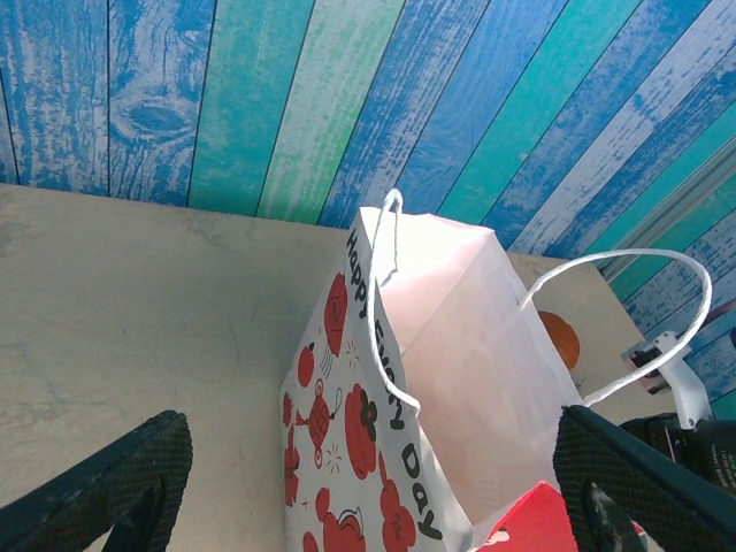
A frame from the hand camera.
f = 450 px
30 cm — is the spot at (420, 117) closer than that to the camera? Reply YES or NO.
NO
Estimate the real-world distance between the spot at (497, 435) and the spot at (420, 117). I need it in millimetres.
437 mm
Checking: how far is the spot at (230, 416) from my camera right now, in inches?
Around 17.4 in.
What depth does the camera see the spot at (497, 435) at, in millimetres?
The camera is 313 mm from the spot at (497, 435).
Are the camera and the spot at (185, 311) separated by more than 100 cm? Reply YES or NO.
NO
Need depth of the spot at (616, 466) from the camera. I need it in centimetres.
Estimated at 7.2 cm.
